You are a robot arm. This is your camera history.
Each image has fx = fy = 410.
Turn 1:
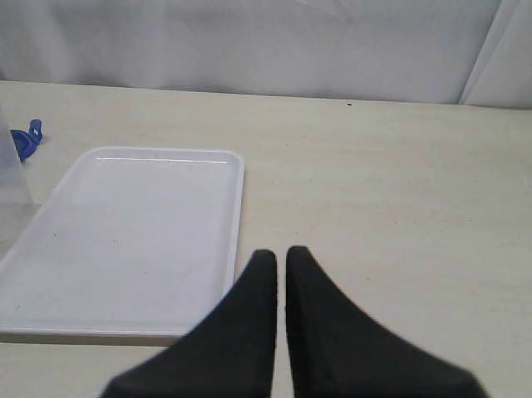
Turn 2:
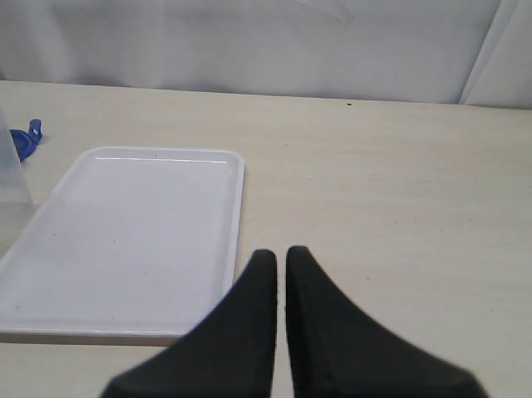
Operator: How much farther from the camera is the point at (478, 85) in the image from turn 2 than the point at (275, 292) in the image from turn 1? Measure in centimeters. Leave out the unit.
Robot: 55.1
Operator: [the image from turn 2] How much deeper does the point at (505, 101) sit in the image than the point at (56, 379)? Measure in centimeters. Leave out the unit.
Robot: 37.0
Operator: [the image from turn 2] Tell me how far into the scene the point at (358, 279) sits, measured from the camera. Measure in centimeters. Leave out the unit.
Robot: 36.6
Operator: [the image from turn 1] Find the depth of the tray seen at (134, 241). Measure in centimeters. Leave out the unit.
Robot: 40.0
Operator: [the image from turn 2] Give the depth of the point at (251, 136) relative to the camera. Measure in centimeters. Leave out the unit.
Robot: 58.2
